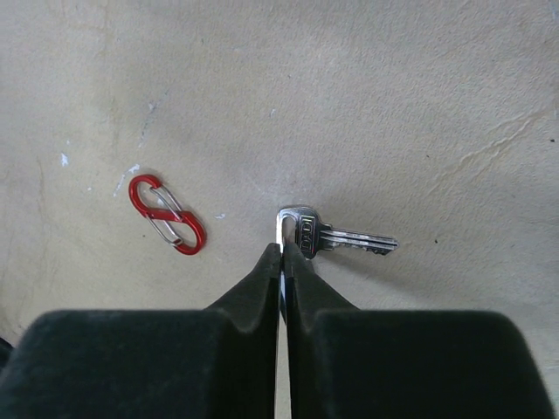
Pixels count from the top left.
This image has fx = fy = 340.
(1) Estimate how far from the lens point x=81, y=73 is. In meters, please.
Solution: 0.173
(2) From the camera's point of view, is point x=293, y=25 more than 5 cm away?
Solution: yes
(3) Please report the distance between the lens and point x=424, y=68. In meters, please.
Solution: 0.115
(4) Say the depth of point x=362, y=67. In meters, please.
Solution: 0.123
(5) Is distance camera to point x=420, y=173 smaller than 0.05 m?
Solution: no
